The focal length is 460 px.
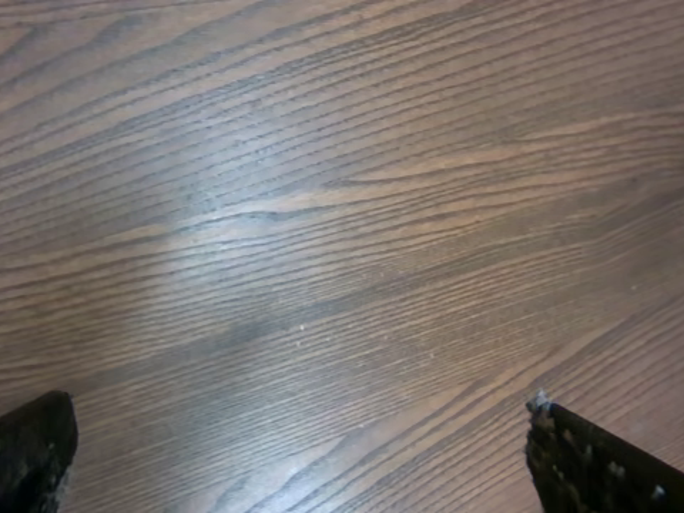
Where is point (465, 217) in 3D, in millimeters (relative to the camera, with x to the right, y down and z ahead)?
(88, -28, 341)

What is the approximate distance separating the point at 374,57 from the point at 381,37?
0.050 feet

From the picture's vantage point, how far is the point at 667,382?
41.8 cm

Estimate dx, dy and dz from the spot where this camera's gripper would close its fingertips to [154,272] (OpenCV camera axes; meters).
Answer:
(-0.103, -0.024, 0.171)

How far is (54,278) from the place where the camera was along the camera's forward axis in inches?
9.71

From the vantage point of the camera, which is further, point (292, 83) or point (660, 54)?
point (660, 54)

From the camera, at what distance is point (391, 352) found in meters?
0.32

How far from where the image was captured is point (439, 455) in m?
0.34

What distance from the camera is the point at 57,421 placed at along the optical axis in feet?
0.28

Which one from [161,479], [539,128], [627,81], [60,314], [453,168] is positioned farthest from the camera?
[627,81]

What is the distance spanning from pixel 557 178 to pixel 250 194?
0.790ft

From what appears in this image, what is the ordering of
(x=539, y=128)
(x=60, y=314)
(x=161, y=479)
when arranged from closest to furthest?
1. (x=60, y=314)
2. (x=161, y=479)
3. (x=539, y=128)

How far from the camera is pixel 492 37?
346 millimetres

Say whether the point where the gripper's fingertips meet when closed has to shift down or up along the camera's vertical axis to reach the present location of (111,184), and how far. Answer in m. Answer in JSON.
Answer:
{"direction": "up", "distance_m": 0.075}

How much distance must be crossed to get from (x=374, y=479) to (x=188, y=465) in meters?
0.13

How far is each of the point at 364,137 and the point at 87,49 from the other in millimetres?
173

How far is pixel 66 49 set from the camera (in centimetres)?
24.6

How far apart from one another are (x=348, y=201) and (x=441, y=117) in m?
0.09

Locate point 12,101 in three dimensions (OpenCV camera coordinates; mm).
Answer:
(-179, -84, 237)

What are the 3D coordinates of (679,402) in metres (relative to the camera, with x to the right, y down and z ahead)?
(0.295, 0.128, 0.424)

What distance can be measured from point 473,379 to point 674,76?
1.031 ft

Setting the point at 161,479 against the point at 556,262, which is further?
the point at 556,262

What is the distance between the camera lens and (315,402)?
303 millimetres

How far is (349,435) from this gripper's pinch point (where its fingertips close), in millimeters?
235

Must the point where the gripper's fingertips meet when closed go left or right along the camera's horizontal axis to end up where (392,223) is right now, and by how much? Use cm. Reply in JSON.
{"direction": "right", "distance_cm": 4.2}

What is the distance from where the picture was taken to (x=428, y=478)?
1.099 ft

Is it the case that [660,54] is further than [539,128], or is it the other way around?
[660,54]
